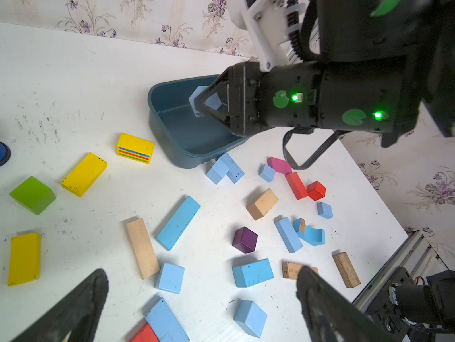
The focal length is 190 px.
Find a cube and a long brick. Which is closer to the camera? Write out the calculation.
Cube: pixel (170, 279), depth ≈ 25.6 cm
Long brick: pixel (178, 222), depth ≈ 30.9 cm
Comparison: 25.6 < 30.9
Closer: cube
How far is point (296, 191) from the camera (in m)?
0.460
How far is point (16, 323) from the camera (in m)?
0.204
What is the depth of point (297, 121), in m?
0.173
